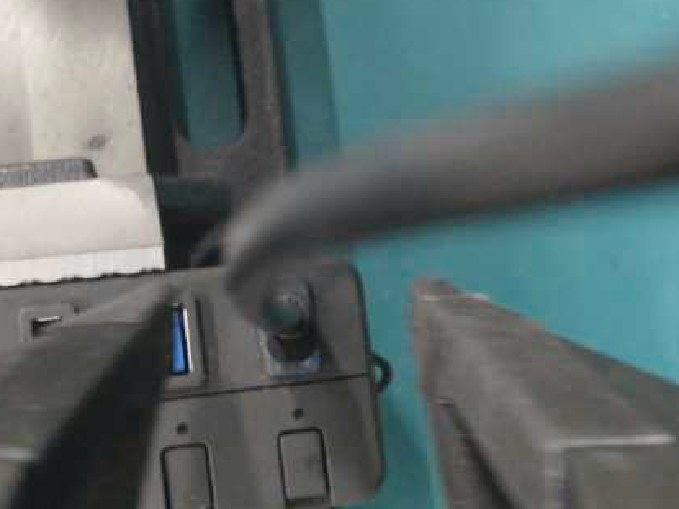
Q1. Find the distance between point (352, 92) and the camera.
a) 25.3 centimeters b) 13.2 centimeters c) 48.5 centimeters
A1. a) 25.3 centimeters

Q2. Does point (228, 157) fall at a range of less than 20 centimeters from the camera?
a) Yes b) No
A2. b) No

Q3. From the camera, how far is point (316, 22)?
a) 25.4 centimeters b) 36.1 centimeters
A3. a) 25.4 centimeters

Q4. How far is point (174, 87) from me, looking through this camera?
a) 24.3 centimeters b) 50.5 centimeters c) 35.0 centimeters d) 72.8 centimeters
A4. a) 24.3 centimeters

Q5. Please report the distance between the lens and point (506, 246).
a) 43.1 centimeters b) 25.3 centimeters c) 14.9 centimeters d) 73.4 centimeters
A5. b) 25.3 centimeters

